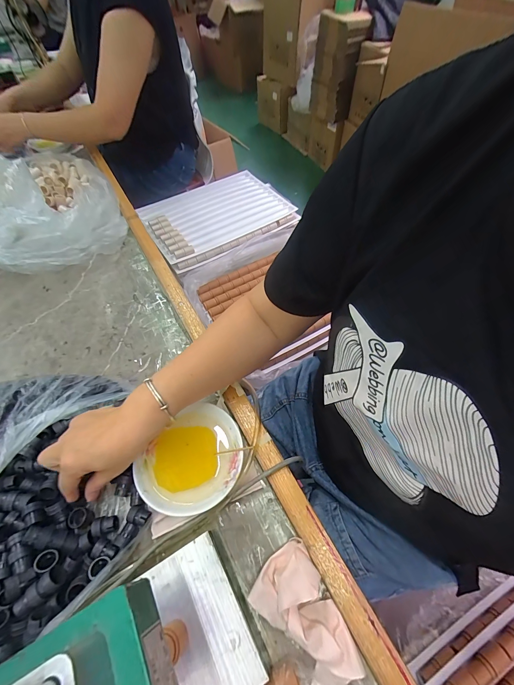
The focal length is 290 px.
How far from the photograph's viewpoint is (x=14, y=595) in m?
0.280

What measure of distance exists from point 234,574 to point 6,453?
0.991ft

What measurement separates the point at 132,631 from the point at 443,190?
0.279 m

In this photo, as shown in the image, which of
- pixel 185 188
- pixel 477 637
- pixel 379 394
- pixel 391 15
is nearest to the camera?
pixel 379 394

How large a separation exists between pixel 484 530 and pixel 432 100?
28.5cm

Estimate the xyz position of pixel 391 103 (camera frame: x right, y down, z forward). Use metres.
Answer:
(0.089, -0.159, 0.192)

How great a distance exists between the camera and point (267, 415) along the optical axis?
1.726 ft

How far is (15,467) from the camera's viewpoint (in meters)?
0.352

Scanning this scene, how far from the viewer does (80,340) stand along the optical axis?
504mm

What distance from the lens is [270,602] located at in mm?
294

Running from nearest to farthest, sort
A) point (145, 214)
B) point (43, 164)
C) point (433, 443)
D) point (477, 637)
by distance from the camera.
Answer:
point (433, 443), point (477, 637), point (43, 164), point (145, 214)

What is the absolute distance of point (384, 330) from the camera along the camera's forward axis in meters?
0.231

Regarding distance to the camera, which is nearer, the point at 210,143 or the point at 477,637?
the point at 477,637

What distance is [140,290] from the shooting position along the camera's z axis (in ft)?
1.855

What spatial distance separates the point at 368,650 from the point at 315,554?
8.1 cm

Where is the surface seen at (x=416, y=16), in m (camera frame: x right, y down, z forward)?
(0.582, -1.188, 1.055)

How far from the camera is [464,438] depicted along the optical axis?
194mm

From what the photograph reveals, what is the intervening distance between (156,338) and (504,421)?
18.04 inches

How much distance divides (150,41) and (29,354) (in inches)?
30.82

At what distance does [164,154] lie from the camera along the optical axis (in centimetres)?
96.7

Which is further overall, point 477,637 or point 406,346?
point 477,637

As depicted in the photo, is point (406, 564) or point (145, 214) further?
point (145, 214)

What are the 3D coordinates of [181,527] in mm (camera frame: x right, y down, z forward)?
(-87, 216, 337)
